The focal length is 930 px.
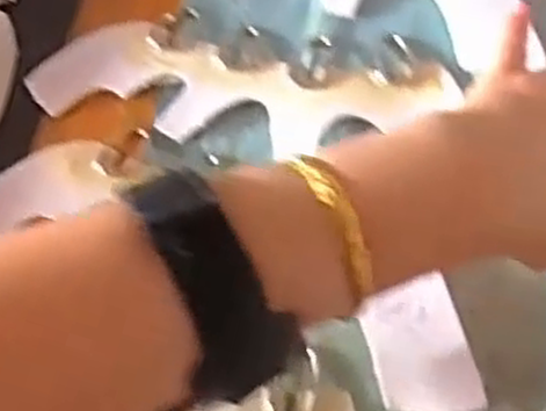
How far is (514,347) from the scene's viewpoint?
1.201 feet

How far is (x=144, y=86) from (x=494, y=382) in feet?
0.67

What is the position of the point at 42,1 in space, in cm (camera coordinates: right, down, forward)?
(-11.4, -10.1, 46.4)

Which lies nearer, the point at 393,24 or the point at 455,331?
the point at 455,331

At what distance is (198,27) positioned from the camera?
0.45 m

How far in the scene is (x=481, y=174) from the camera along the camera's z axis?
286 millimetres

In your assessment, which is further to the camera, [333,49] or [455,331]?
[333,49]

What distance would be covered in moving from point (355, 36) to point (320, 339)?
0.15 m

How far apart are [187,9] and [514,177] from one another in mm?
213

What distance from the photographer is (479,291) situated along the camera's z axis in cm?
37.7

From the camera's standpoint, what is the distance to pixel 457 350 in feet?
1.16

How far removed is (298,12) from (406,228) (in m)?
0.20

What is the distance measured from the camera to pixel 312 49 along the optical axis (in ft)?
1.43

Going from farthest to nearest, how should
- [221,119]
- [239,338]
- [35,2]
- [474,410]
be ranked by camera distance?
[35,2] → [221,119] → [474,410] → [239,338]

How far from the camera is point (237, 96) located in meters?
0.42

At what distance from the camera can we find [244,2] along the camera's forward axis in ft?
1.48

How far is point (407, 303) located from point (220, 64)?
0.481 ft

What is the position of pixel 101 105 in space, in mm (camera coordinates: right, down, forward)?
(-79, -46, 432)

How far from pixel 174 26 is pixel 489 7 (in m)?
0.15

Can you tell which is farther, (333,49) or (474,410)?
(333,49)

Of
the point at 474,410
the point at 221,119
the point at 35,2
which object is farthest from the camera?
the point at 35,2

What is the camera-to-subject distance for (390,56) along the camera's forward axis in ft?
1.41

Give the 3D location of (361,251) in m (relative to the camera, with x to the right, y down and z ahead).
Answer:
(0.026, 0.013, 0.269)
